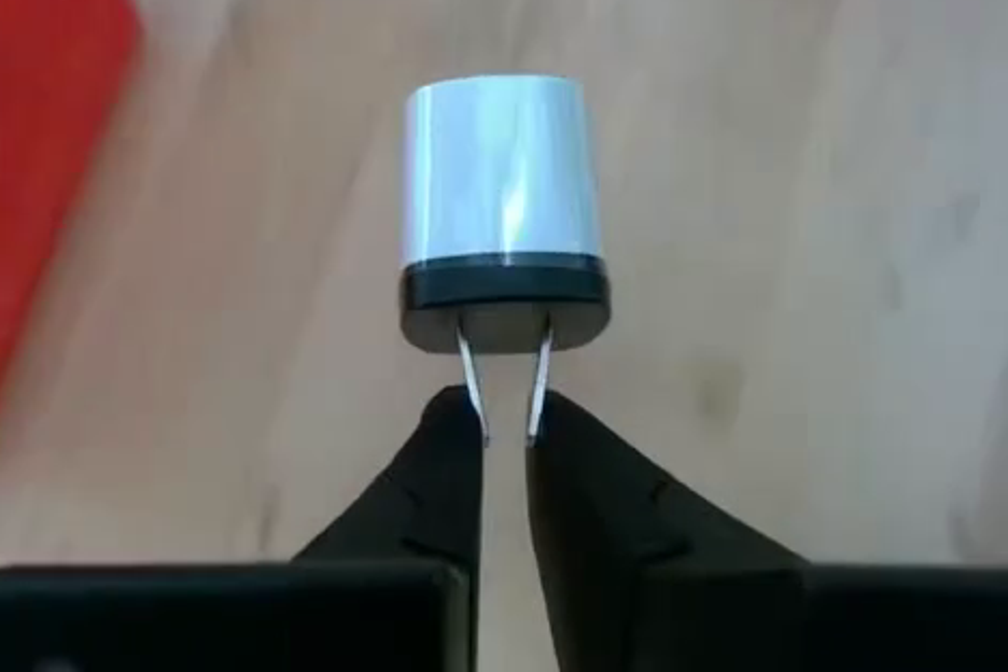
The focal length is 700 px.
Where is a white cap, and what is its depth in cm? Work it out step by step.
Position in the image: (498, 147)
Edge pixels: (405, 173), (588, 163)
Size in the image = sqrt((588 - 405)^2 + (173 - 163)^2) = 183 px
Real size ≈ 2.6 cm
Depth = focal length * real size / size in the image = 700 * 2.6 / 183 = 9.9 cm
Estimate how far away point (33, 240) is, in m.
0.157
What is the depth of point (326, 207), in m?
0.161
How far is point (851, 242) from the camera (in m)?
0.143
